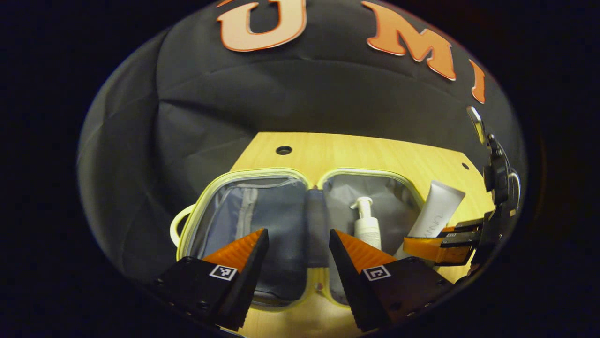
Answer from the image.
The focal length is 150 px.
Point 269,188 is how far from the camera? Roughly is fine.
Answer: approximately 32 cm
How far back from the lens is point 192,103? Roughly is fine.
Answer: approximately 44 cm
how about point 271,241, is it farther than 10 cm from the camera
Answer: yep
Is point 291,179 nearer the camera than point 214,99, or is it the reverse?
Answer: point 291,179
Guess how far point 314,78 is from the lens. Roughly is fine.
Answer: approximately 36 cm
